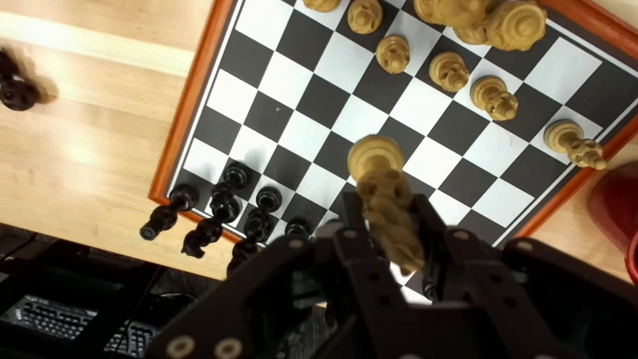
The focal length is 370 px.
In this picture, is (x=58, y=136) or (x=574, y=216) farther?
(x=58, y=136)

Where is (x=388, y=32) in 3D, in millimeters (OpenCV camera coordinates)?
(57, -122, 302)

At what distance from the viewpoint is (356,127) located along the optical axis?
0.34 meters

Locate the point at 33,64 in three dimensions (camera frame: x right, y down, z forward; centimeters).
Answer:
(-30.6, -12.4, 39.2)

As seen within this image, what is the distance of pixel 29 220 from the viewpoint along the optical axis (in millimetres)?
495

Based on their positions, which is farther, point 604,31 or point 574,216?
point 574,216

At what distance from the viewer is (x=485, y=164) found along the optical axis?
1.105ft

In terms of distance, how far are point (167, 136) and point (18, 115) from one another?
0.623ft

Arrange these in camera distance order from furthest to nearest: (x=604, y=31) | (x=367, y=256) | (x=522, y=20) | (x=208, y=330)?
(x=604, y=31), (x=522, y=20), (x=367, y=256), (x=208, y=330)

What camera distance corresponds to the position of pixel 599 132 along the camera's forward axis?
1.011 ft

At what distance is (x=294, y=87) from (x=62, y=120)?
0.927 ft

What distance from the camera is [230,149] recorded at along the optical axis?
379mm

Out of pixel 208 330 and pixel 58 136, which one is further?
pixel 58 136

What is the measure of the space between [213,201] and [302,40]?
164 millimetres

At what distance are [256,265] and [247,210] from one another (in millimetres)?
305

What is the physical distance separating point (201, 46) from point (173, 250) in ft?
0.88

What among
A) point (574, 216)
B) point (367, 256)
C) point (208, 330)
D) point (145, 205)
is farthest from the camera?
point (145, 205)

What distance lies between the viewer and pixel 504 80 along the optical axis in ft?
1.00

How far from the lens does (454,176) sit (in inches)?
13.66

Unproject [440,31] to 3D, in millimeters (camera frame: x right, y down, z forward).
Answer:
(98, -120, 295)

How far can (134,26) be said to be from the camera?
0.36 metres

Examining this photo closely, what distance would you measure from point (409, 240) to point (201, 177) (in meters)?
0.31

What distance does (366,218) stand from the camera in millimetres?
159
